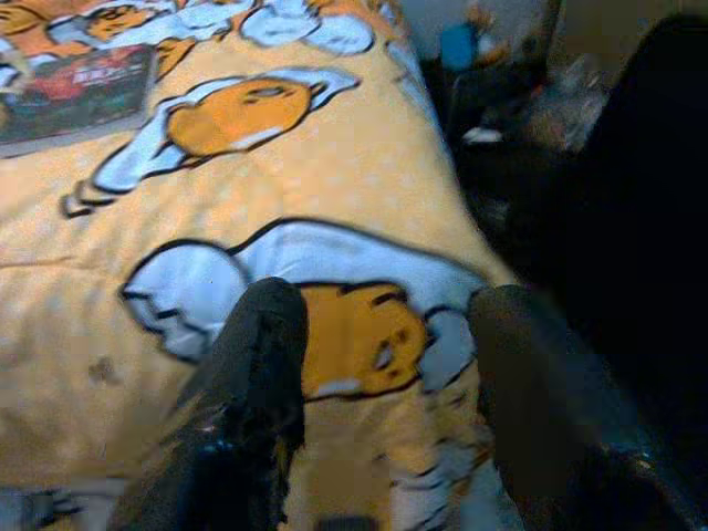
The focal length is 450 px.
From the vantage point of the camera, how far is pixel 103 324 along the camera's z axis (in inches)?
13.63

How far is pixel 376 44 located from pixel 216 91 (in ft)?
0.746

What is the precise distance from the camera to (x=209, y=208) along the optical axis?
35.7 cm

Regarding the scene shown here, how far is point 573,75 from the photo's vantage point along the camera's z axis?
3.330 feet

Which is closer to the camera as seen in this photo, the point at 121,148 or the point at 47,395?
the point at 47,395

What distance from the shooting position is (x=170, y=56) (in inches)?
21.87

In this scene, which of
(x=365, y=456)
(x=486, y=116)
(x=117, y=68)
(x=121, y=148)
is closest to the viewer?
(x=121, y=148)

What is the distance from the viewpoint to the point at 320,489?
1.598 ft

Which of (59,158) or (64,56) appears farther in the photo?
(64,56)

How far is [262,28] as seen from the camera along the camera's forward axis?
60.3 cm

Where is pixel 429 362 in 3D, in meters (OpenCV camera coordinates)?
(0.061, 0.080, 0.369)

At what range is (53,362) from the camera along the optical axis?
35.1 cm

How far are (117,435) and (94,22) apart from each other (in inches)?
25.31

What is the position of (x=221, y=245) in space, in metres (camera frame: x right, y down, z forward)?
(-0.100, -0.014, 0.345)

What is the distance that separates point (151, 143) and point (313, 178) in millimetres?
157

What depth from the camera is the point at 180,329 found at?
34.6cm

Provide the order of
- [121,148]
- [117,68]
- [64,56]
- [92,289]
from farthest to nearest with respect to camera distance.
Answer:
[64,56] → [117,68] → [121,148] → [92,289]

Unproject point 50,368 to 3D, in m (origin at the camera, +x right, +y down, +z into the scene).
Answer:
(-0.236, 0.081, 0.353)

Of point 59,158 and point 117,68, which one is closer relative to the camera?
point 59,158

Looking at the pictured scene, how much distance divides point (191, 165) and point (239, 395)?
0.358 m

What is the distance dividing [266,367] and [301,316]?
2.6 cm

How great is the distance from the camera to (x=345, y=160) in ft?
1.257

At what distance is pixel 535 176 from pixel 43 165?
896mm
